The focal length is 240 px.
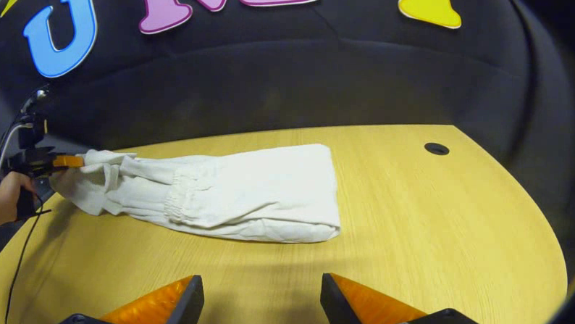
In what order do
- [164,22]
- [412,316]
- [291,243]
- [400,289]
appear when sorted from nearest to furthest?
[412,316], [400,289], [291,243], [164,22]

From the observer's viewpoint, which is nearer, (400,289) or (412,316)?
(412,316)

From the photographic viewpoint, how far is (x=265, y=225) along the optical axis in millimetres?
274

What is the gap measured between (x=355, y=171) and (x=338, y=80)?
218 mm

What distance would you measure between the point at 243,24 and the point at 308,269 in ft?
1.526

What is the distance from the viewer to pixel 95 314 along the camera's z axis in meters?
0.150

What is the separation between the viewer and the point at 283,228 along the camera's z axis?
269mm

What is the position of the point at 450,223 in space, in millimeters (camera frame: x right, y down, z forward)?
(231, 88, 253)

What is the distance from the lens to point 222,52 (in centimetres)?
40.2

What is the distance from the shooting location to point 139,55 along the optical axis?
0.377 m

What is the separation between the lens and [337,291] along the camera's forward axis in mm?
114

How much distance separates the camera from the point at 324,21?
366 millimetres

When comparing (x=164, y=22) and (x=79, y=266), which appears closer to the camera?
(x=79, y=266)

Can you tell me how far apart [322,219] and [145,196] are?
28.8cm

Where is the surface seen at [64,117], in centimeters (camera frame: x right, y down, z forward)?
(-63.7, -17.3, 42.8)

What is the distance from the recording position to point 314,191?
31.3 centimetres

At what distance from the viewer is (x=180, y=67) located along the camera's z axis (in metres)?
0.414

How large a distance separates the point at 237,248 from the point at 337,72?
16.09 inches

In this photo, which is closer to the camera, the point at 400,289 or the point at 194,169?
the point at 400,289

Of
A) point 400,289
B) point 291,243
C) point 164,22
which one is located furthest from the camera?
point 164,22

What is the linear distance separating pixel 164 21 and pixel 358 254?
55.9 centimetres

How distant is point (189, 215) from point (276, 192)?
0.419ft

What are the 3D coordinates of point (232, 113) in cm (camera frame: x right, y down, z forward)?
(-12.2, -12.6, 50.1)
